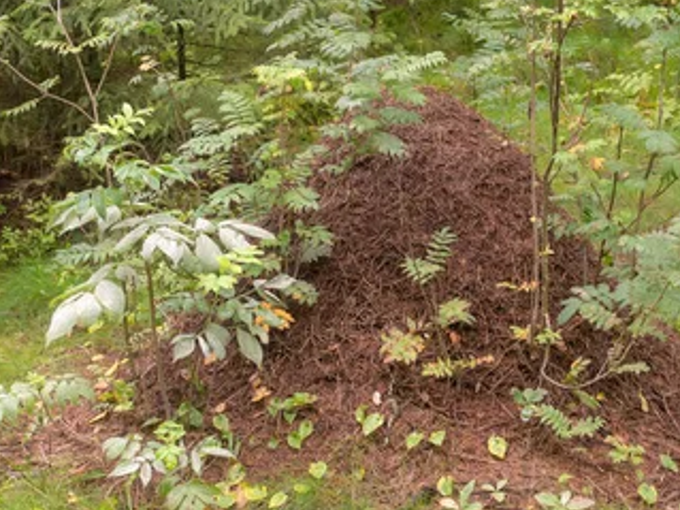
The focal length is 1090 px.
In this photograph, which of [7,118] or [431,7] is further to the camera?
[431,7]

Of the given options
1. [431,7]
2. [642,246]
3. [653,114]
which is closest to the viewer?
[642,246]

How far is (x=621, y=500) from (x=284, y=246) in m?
1.77

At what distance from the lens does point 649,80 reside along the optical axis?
4.45 metres

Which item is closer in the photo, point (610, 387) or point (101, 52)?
point (610, 387)

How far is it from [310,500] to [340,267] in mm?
1113

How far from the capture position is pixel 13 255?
683 cm

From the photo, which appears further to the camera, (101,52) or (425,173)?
(101,52)

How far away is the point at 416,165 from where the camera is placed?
5.10 metres

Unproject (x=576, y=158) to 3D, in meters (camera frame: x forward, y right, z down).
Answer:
(4.48, 0.98, -0.40)

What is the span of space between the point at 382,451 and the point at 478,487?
425 millimetres

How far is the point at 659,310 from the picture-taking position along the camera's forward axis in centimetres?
421

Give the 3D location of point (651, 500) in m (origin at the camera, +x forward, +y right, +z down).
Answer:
(4.18, 1.19, 0.93)

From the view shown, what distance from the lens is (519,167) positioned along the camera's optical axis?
5.25m

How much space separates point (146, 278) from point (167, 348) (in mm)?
446

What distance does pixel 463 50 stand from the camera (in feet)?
33.1

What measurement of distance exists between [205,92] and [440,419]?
2726 mm

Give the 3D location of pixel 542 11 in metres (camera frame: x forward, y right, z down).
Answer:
(4.21, 0.80, -0.95)

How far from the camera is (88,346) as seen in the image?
5940 mm

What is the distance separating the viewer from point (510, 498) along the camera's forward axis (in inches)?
165

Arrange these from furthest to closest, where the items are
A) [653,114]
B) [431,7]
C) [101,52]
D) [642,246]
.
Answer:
1. [431,7]
2. [101,52]
3. [653,114]
4. [642,246]

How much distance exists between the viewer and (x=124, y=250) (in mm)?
4297

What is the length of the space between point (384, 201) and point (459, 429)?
114 cm
